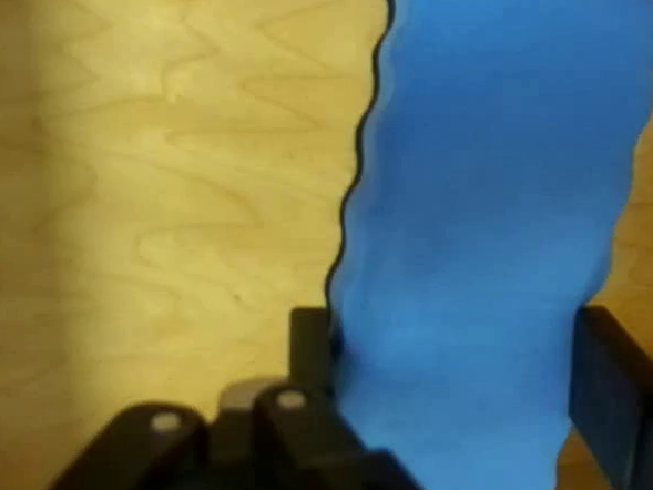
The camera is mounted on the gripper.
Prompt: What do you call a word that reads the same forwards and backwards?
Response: It is called a palindrome.

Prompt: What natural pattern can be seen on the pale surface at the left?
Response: Curving wood grain

Prompt: Work out whether the spot at [169, 232] or the spot at [485, 221] is the more distant one.
Response: spot at [169, 232]

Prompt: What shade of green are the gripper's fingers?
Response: They're black, not green.

Prompt: Estimate the distance between the camera and the spot at [116, 460]. [metres]
Response: 0.106

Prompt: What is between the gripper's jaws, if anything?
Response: A blue object with wavy edges is between the jaws.

